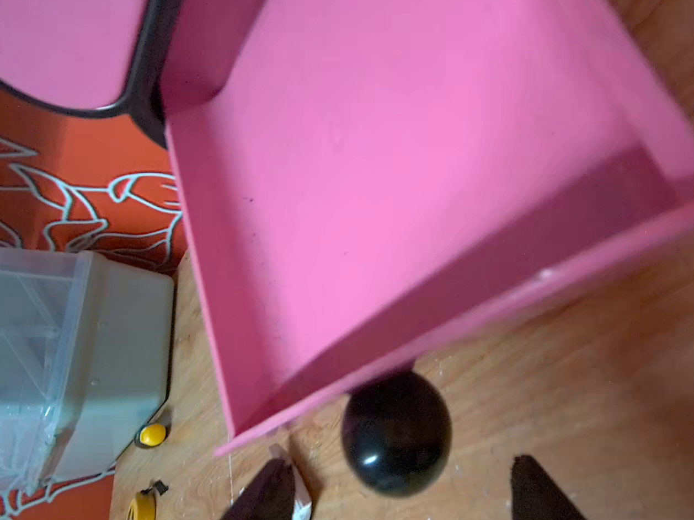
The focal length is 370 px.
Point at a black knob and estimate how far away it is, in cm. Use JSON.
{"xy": [397, 418], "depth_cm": 9.9}
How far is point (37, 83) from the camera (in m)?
0.160
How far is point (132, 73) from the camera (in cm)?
16.2
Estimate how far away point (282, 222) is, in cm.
16.0
